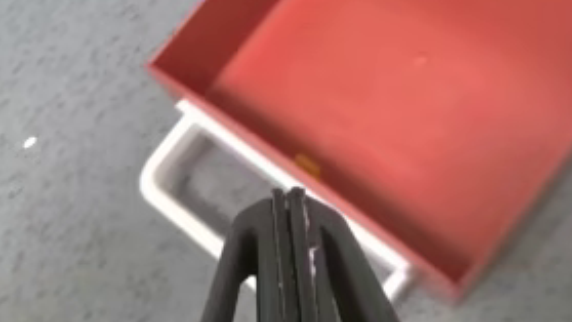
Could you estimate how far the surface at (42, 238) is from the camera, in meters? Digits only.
0.401
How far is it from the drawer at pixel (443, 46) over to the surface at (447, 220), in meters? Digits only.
0.099
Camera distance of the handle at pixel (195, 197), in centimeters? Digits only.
38.9
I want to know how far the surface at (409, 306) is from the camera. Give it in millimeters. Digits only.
340
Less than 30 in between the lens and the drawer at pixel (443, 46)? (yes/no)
yes
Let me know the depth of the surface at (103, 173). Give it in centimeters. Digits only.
40.9
